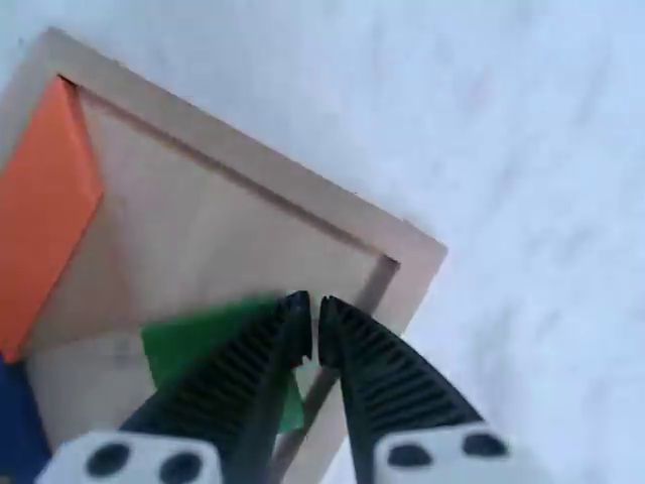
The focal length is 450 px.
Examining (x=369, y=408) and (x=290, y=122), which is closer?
(x=369, y=408)

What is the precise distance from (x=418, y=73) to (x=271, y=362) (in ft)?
0.287

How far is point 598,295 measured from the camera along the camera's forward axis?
13.3 centimetres

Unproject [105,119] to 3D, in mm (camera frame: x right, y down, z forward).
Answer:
(-61, -33, 123)

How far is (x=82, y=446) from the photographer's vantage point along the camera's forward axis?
0.075 meters

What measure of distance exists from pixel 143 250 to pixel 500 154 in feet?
0.338

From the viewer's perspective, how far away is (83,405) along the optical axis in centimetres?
12.7

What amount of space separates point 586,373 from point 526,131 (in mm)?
73

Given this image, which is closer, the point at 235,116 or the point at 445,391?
the point at 445,391

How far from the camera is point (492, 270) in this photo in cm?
13.1

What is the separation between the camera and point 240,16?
124 mm

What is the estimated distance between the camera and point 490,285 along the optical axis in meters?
0.131

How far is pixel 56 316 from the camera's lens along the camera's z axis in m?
0.123

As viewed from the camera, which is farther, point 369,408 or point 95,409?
point 95,409

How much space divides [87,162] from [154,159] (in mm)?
17

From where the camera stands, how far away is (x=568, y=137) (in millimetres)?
131

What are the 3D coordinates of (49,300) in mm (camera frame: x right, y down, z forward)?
(-76, 16, 123)

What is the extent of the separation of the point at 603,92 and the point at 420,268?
0.242 feet

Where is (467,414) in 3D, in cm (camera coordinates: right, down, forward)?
(2.5, 3.2, 8.5)

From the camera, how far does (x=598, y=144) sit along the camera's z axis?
0.132 meters

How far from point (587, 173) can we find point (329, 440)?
0.106 metres
